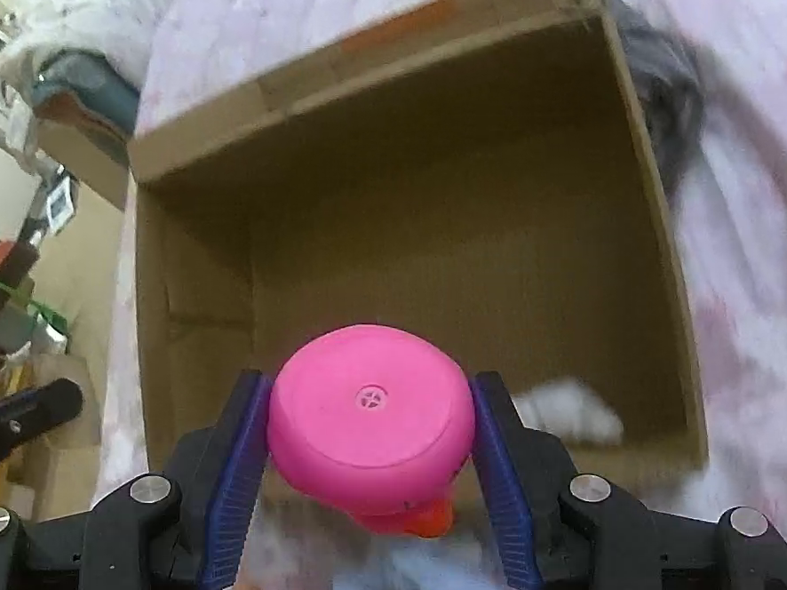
From the image, the width of the pink rubber duck is estimated at 4.1 centimeters.
The segment joining the open cardboard box at (412,184) and the dark grey garment at (670,95) has a length of 16.4 centimeters.
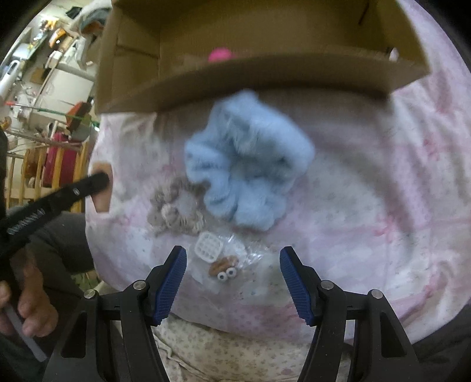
From the image, the width of the fluffy light-blue scrunchie is estimated at 7.4 centimeters.
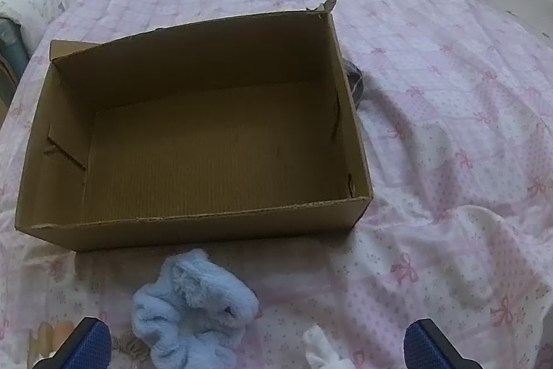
From the image, the width of the scrunchies is estimated at 7.8 centimeters.
